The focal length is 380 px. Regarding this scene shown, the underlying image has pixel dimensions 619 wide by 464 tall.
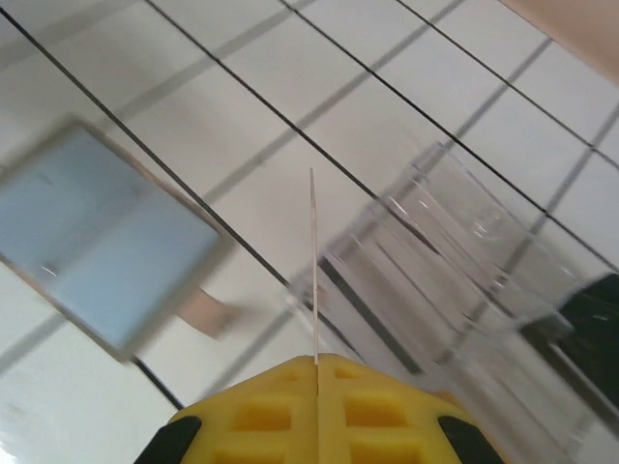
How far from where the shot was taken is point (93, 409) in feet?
0.72

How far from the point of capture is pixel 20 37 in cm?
30.7

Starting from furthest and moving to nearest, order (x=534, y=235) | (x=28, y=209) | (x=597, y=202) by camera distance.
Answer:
1. (x=597, y=202)
2. (x=534, y=235)
3. (x=28, y=209)

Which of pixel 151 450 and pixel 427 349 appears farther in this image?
pixel 427 349

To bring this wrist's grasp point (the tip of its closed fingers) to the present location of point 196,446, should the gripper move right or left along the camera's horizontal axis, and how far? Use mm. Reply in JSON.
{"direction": "left", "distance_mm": 19}

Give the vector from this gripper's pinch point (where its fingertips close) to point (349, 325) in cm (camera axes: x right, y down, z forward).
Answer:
(2.5, 2.6, 16.6)

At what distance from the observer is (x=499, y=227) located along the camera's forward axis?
30.8 centimetres

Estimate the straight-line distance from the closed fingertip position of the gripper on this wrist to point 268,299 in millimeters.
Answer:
168

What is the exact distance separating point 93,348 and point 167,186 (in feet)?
0.39

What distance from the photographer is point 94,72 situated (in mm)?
305

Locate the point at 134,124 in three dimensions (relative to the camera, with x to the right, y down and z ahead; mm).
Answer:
(-134, -86, 293)

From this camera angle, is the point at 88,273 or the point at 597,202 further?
the point at 597,202

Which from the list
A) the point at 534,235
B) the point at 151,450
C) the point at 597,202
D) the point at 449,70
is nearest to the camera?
the point at 151,450

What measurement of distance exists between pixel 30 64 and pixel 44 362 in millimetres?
232

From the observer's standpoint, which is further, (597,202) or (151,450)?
(597,202)

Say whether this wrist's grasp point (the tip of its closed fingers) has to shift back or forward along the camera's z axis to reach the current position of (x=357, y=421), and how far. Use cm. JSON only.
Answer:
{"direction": "back", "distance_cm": 2.2}

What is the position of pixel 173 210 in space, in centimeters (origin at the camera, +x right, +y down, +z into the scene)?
(-9.7, -1.8, 27.2)

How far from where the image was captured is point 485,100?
0.36 meters

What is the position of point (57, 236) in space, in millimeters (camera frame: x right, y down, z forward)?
(-163, 0, 245)

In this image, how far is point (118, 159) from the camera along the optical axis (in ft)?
0.92

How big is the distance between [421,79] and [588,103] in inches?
6.91

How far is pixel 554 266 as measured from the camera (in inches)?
11.90

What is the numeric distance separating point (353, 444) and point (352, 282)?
0.22 metres

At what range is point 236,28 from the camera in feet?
1.13

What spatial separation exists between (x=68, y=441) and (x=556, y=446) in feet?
0.99

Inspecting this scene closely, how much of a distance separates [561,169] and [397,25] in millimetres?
208

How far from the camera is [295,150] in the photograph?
306 mm
